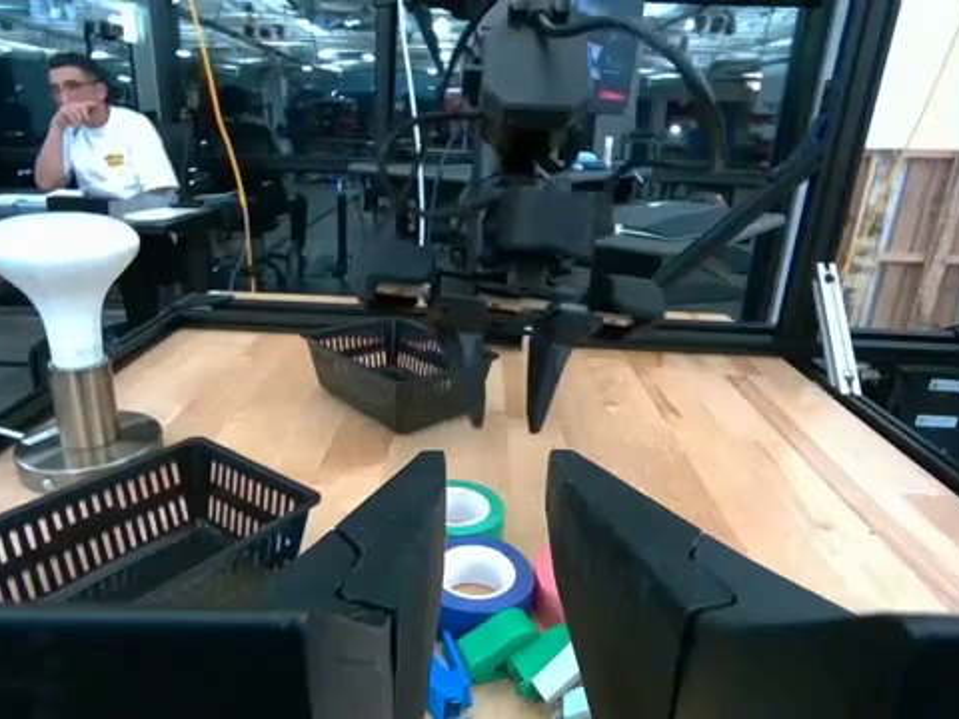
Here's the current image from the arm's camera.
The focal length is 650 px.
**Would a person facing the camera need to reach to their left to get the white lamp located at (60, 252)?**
no

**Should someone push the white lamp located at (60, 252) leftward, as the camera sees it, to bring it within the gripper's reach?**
no

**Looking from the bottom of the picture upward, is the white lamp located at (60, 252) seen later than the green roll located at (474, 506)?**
yes

